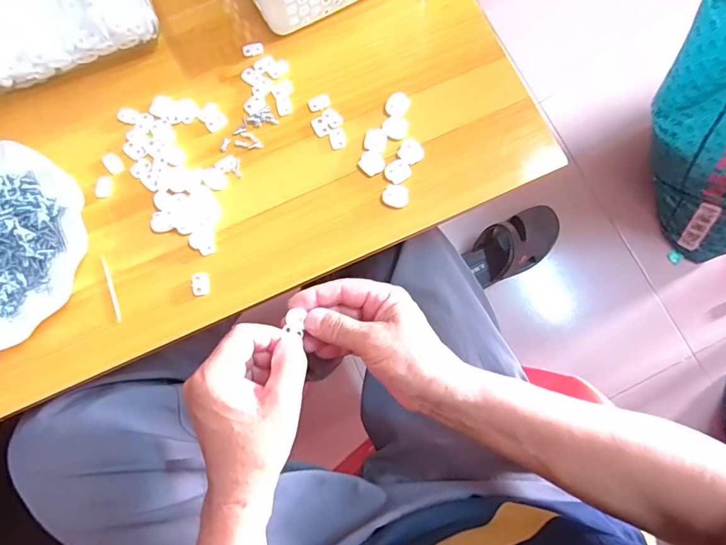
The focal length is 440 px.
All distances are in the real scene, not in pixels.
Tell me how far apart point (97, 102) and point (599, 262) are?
3.115 feet

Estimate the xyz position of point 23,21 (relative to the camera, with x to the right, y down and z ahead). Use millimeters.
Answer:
(-310, -229, 404)

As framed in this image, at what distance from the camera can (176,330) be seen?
38.5cm

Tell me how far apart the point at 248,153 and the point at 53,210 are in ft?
0.569

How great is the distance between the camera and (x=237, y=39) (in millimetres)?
434

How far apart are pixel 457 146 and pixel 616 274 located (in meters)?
0.702

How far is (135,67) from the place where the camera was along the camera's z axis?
431mm

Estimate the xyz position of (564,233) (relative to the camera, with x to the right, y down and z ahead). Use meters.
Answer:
(0.461, -0.089, 1.015)

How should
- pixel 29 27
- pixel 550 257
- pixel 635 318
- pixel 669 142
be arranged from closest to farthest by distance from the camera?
pixel 29 27
pixel 669 142
pixel 635 318
pixel 550 257

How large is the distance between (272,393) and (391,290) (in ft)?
0.398

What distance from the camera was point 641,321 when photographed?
0.921 m

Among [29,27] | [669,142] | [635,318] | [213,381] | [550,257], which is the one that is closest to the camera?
[213,381]

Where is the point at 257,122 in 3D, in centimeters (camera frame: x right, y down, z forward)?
(-9.9, -14.1, 41.6)

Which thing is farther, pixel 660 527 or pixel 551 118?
pixel 551 118

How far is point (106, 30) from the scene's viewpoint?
397 millimetres

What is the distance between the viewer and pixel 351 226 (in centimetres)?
39.8

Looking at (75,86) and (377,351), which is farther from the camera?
(75,86)

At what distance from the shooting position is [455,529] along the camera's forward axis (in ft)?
1.214

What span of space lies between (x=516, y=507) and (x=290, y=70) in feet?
1.420

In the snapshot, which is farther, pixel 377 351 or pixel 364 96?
pixel 364 96

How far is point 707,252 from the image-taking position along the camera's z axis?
87.0 centimetres

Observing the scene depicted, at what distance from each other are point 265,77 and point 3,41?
23.4 cm

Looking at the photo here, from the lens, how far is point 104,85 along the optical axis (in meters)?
0.430
